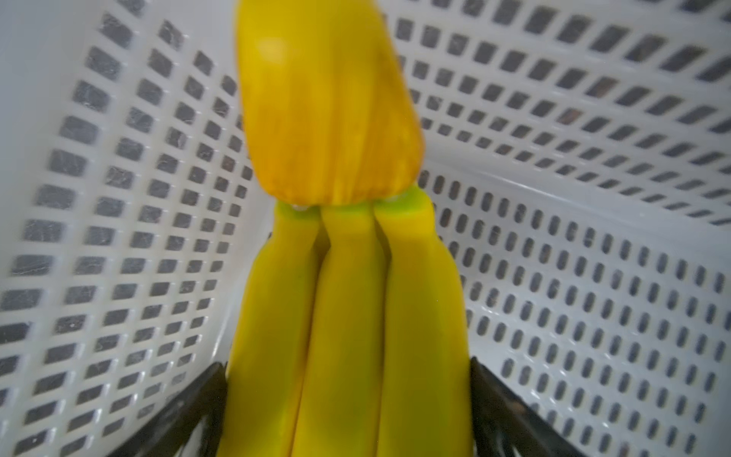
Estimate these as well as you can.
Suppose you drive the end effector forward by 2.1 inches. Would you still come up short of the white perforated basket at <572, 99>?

No.

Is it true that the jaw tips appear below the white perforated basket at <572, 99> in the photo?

Yes.

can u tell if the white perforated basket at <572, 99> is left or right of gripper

right

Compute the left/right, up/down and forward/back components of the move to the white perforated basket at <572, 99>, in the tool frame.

Right 3.2 inches, up 3.4 inches, forward 1.7 inches.

